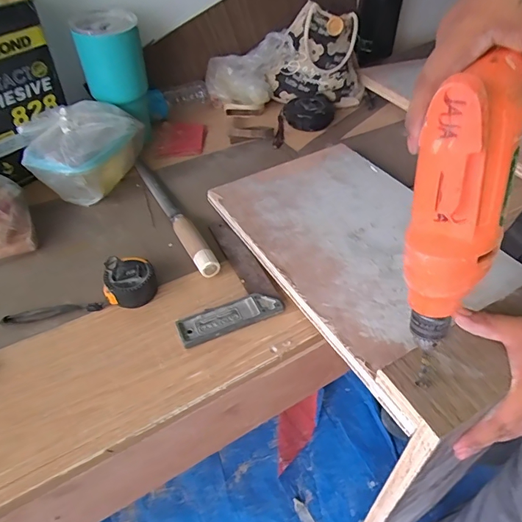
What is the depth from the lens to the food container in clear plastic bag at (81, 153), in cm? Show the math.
Edge pixels: (17, 132), (144, 132)
Physical size across the line of sight ≈ 19.8 cm
Apparent size = 144 - 17 = 127 px
Focal length ≈ 420 px
Depth = focal length · physical size / apparent size = 420 · 19.8 / 127 = 65.5 cm
